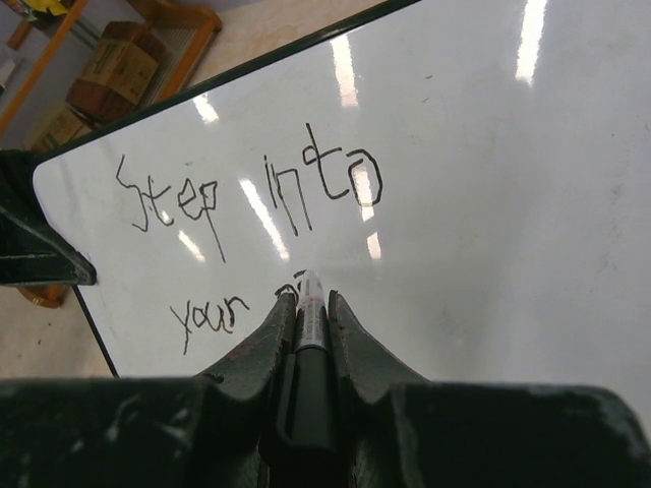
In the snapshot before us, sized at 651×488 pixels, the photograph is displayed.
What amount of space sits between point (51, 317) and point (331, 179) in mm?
540

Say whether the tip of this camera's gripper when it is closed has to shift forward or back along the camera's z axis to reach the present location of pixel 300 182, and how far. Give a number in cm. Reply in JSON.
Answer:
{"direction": "forward", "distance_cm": 7.6}

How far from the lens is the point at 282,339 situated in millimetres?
101

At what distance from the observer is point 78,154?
0.913 ft

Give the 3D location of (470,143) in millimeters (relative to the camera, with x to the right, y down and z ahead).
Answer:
(69, -49, 188)

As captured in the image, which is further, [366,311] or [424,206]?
[366,311]

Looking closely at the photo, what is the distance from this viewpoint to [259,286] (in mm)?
258

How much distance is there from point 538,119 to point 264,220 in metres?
0.15

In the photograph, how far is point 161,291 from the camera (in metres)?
0.29

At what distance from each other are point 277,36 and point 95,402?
609 millimetres

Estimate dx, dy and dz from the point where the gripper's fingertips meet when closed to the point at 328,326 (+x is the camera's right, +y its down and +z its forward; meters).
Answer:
(0.005, 0.005, -0.023)

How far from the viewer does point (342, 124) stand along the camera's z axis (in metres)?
0.21

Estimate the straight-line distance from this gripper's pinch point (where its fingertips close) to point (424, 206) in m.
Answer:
0.09

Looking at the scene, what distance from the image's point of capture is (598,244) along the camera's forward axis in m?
0.18

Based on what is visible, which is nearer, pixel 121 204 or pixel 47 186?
pixel 121 204

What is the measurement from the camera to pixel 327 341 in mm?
111

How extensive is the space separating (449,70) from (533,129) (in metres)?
0.05

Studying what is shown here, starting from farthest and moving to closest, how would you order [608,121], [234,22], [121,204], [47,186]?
1. [234,22]
2. [47,186]
3. [121,204]
4. [608,121]

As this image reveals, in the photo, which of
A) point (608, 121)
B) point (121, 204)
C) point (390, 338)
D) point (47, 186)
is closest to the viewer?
point (608, 121)

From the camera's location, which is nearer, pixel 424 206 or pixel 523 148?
pixel 523 148

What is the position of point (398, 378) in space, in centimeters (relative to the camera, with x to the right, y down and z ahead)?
(1.4, 2.5, 7.7)

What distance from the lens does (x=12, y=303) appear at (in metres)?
0.62

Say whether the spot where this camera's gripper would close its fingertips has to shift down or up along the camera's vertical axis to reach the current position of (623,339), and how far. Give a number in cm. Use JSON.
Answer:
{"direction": "down", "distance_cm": 2.5}

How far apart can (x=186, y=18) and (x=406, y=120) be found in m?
0.59

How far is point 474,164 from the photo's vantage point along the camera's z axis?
19.0cm

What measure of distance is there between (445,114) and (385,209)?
5.6 cm

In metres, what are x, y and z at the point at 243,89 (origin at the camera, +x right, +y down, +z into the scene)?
(-0.045, -0.087, 0.220)
